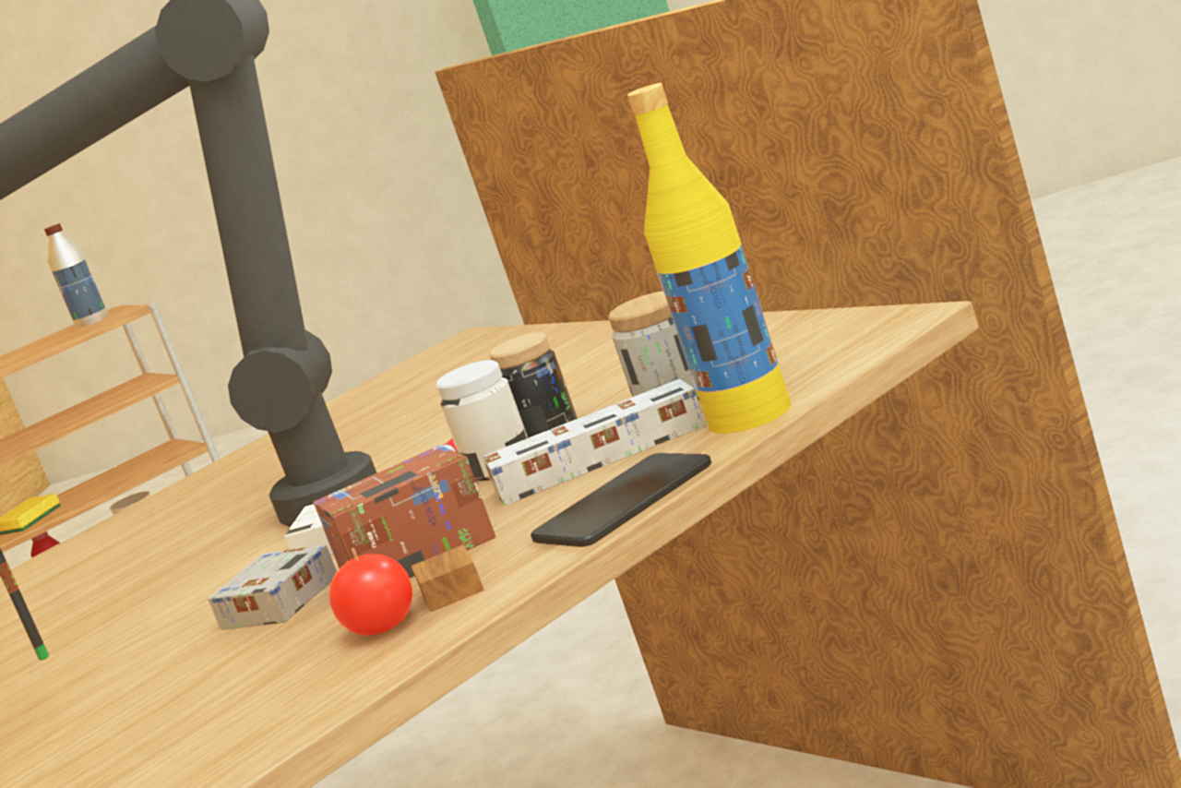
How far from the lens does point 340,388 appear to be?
5.070 meters

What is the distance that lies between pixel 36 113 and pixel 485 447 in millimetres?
525

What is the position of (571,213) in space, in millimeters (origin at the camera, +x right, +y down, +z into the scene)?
(-23, -223, 2193)

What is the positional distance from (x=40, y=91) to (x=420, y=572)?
3910 mm

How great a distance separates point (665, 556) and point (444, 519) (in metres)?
0.930

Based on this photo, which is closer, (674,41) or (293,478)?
(293,478)

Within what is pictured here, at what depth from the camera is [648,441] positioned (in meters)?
1.567

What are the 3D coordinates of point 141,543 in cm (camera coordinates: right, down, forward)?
(-46.3, 15.4, 182.5)

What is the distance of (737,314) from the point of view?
150.4cm

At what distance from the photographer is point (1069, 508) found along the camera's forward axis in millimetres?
1820

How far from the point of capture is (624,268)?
2.165 m

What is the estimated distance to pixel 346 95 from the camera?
4.799 metres

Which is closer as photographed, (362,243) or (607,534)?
(607,534)

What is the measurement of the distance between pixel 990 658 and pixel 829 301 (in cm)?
44.5

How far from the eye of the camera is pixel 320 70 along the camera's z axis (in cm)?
478.6

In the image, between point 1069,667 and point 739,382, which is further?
point 1069,667

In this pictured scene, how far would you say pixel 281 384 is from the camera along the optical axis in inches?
64.98
